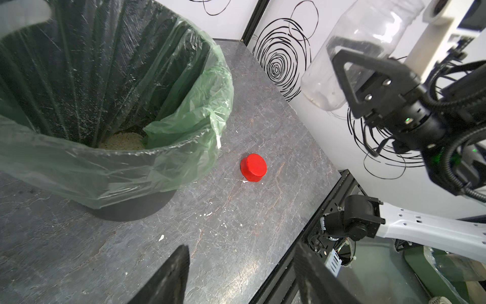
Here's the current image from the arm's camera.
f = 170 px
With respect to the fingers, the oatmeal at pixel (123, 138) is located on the left.
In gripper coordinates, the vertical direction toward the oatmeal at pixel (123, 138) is down.
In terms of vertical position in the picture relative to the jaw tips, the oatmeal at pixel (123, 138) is further up.
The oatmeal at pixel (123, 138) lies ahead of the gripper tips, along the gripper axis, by 23.7 centimetres.
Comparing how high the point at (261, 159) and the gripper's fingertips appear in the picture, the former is higher.
